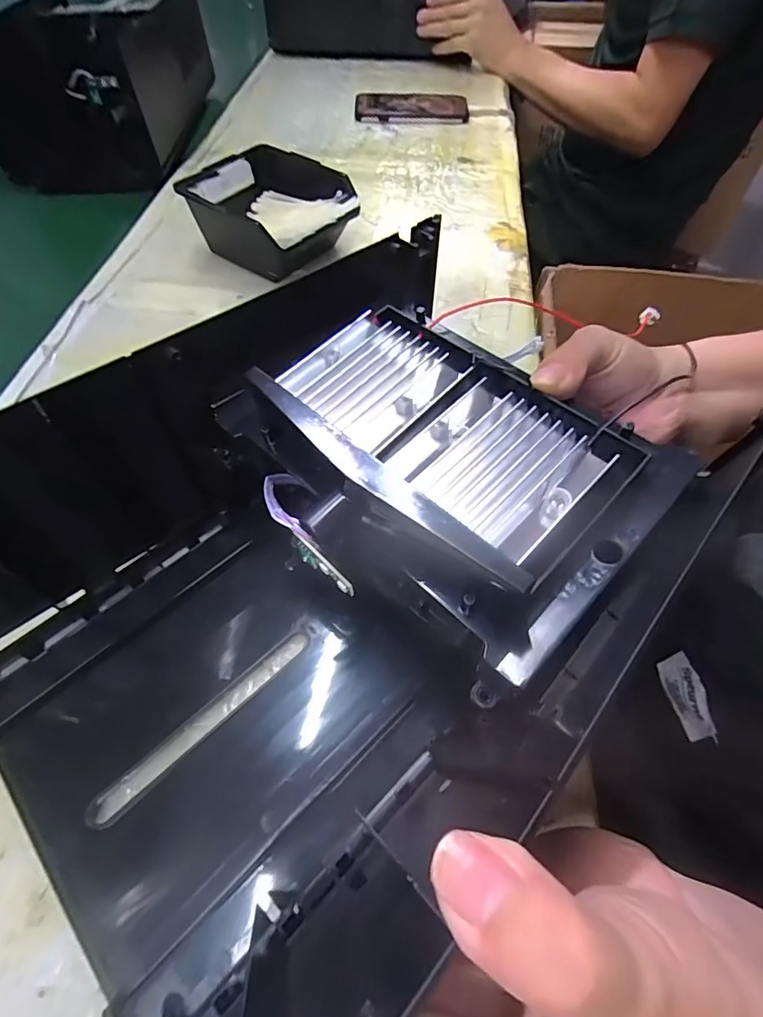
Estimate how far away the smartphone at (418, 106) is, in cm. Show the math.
Edges: (354, 109), (468, 109)
Physical size across the view ≈ 16.7 cm
Size in the image = 468 - 354 = 114 px
Focal length ≈ 480 px
Depth = focal length × physical size / size in the image = 480 × 16.7 / 114 = 70.3 cm
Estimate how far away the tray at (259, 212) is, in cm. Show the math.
Edges: (215, 254), (346, 175)
Physical size across the view ≈ 15.1 cm
Size in the image = √((346 - 215)² + (254 - 175)²) = 153 px
Depth = focal length × physical size / size in the image = 480 × 15.1 / 153 = 47.4 cm
